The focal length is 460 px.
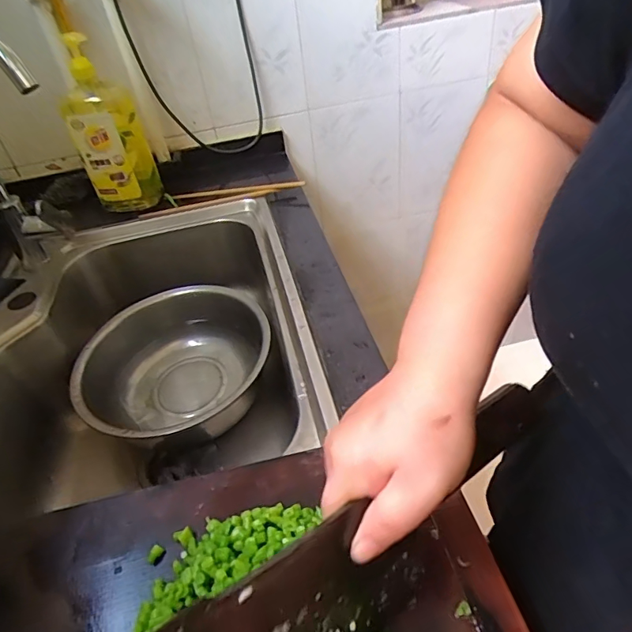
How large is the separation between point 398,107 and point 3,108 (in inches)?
30.75

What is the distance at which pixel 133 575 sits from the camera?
1.064 feet

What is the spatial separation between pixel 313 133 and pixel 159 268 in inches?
17.49

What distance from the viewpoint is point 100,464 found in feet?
2.342

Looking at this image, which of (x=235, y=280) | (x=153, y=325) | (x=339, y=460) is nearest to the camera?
(x=339, y=460)

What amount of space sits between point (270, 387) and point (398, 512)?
477mm

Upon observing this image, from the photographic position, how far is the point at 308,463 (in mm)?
372

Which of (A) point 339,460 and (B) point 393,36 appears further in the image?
(B) point 393,36

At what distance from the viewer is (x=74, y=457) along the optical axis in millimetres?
690

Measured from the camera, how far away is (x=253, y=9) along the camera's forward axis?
2.664ft

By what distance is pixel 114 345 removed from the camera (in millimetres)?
757

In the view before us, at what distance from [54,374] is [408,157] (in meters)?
0.855

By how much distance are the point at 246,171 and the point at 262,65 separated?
0.704 feet

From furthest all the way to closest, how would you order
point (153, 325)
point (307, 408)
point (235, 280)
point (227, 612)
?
point (235, 280) → point (153, 325) → point (307, 408) → point (227, 612)

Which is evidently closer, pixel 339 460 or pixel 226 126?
pixel 339 460

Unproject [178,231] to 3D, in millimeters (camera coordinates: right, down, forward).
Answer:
(-245, -150, 823)

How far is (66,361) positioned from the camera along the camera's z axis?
68.6cm

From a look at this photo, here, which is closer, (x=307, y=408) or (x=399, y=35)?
(x=307, y=408)

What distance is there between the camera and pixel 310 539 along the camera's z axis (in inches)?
8.75

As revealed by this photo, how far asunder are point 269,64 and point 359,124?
0.228 meters

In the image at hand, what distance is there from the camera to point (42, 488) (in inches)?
25.73

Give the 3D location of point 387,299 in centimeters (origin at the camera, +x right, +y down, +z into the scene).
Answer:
(20.5, -4.9, 132.3)

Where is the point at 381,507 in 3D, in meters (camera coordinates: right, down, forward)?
(0.033, 0.095, 0.229)
